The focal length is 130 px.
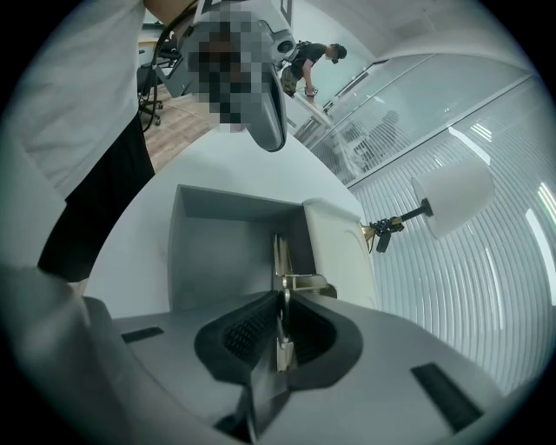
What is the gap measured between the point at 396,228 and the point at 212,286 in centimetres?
39.5

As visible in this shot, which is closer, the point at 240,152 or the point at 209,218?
the point at 209,218

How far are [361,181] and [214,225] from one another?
2.497 feet

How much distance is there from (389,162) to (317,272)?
0.74 m

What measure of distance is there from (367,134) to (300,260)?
1.12 meters

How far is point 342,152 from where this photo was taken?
3.068 ft

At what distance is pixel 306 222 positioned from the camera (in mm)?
147

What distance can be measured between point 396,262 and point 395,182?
14.07 inches

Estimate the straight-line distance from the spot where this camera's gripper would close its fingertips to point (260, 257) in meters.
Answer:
0.06

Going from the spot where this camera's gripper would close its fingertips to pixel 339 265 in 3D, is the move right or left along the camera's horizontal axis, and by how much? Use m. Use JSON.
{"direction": "right", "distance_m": 0.077}

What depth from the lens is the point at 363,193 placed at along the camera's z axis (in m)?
0.60

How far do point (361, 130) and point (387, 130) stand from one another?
27.4 centimetres

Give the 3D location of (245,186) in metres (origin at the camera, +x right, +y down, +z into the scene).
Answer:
(-0.054, -0.057, 0.202)

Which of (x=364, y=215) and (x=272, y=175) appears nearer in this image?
(x=272, y=175)

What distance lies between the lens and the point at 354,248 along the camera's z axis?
17.9 centimetres

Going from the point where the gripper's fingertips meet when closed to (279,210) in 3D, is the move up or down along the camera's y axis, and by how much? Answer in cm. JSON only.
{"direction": "up", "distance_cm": 6.7}

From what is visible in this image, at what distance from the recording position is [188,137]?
0.94 metres

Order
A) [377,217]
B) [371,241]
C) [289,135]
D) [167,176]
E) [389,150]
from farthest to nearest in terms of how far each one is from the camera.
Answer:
[389,150], [377,217], [289,135], [371,241], [167,176]

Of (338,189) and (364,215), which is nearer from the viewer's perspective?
(338,189)

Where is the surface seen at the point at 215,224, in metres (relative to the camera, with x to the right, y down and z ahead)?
(-0.076, 0.003, 0.148)

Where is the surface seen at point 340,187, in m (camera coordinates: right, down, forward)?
(0.236, -0.134, 0.466)

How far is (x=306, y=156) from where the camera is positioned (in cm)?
39.4

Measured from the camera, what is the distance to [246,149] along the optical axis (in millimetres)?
238

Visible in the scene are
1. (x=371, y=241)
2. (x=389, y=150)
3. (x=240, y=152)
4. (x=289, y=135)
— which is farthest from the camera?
(x=389, y=150)

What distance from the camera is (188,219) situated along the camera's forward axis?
131mm

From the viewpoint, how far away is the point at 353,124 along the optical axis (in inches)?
37.79

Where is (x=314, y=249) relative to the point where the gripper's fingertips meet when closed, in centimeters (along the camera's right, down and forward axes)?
(4.3, -2.5, 2.6)
